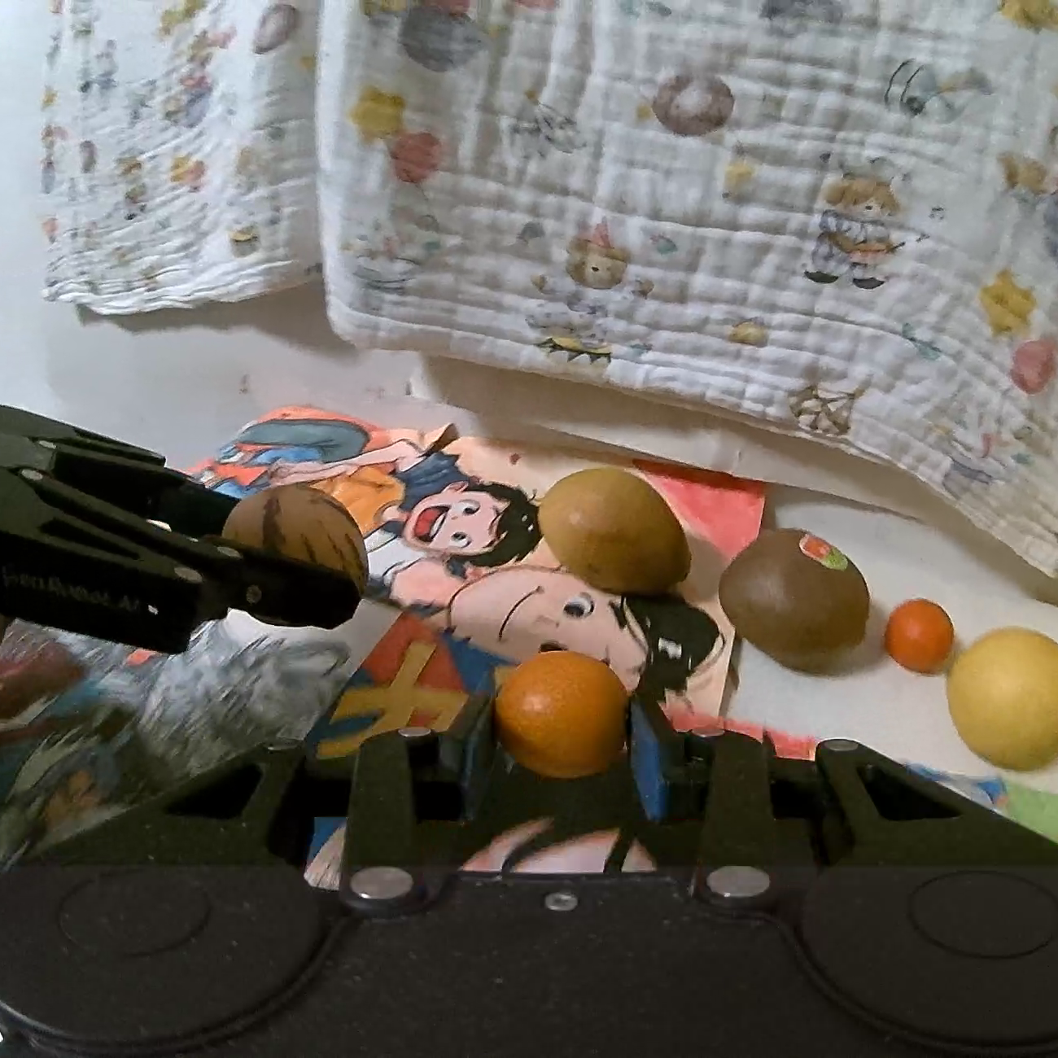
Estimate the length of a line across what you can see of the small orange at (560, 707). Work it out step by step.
Real size ≈ 3.0 cm
Opposite edges: (556, 777), (564, 651)
Size in pixels = √((564 - 556)² + (777 - 651)²) = 126 px
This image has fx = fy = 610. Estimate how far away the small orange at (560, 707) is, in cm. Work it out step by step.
Depth = focal length × real size / size in pixels = 610 × 3.0 / 126 = 14.5 cm
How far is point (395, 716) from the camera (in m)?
0.221
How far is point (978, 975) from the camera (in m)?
0.035
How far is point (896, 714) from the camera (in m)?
0.224
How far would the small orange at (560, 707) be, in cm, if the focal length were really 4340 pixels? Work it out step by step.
Depth = focal length × real size / size in pixels = 4340 × 3.0 / 126 = 103.3 cm
